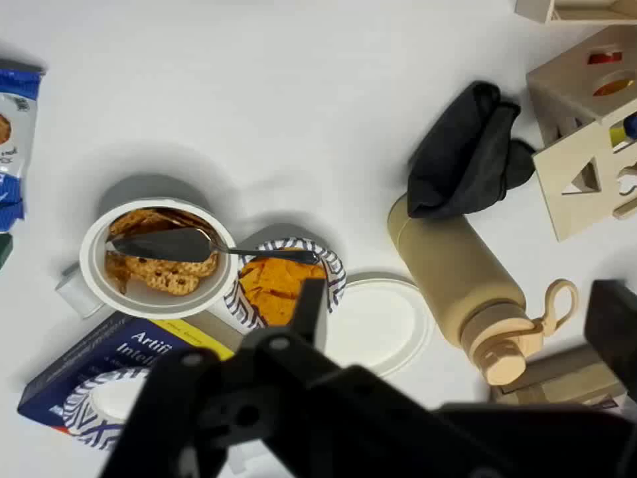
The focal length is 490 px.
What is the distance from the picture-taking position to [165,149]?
52.7 centimetres

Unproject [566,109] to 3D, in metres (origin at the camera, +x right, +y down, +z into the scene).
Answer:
(0.258, -0.135, 0.487)

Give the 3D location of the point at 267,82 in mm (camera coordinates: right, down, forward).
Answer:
(-51, -159, 503)

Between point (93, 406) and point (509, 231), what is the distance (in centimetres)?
59.2

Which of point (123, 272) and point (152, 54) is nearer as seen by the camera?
point (152, 54)

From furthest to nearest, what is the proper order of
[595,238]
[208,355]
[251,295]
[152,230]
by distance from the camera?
[595,238], [251,295], [152,230], [208,355]

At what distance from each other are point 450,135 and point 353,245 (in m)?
0.189

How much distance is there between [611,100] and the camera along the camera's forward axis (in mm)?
442

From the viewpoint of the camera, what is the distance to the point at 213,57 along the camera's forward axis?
482 millimetres

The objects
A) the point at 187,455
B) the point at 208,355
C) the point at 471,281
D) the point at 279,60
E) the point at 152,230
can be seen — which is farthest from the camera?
the point at 152,230

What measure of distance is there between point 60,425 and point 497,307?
0.549 m

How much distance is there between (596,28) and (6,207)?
25.69 inches

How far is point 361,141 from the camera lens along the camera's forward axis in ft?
1.820

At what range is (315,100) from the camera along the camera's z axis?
52.0 cm

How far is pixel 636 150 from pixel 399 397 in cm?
50.5

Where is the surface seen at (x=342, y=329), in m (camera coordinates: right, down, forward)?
(0.037, 0.134, 0.717)

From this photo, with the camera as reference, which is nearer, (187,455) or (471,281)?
(187,455)

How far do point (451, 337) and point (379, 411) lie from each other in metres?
0.407

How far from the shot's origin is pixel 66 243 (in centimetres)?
57.2

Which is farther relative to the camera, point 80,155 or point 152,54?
point 80,155

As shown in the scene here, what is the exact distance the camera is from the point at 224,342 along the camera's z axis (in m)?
0.641

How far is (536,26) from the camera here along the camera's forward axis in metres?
0.511

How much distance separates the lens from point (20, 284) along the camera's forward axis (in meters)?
0.593
